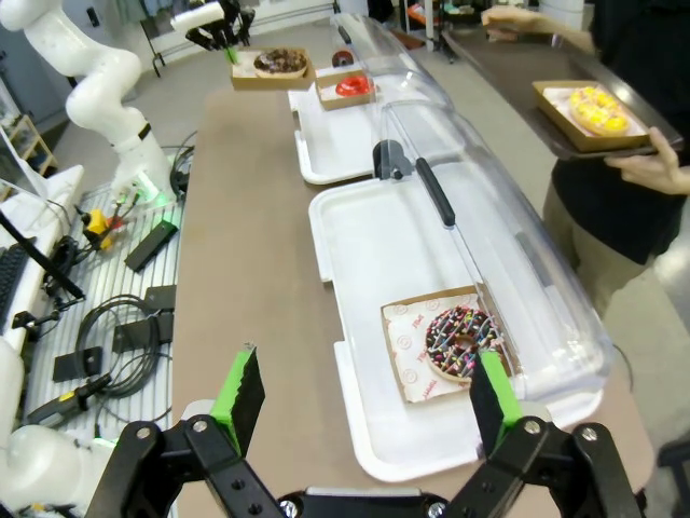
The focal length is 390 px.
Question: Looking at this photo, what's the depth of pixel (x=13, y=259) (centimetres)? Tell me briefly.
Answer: The distance from the camera to pixel (x=13, y=259) is 83.6 cm.

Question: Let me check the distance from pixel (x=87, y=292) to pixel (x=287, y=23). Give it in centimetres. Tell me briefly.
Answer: Measured in 3D, the distance from pixel (x=87, y=292) to pixel (x=287, y=23) is 323.8 cm.

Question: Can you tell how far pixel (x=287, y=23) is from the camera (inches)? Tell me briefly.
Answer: In camera coordinates, pixel (x=287, y=23) has a depth of 122.2 in.

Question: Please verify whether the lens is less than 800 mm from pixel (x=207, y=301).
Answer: yes

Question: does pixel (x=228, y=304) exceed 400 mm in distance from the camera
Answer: yes

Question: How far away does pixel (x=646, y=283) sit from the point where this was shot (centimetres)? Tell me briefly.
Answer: Measured from the camera, pixel (x=646, y=283) is 140.3 cm away.

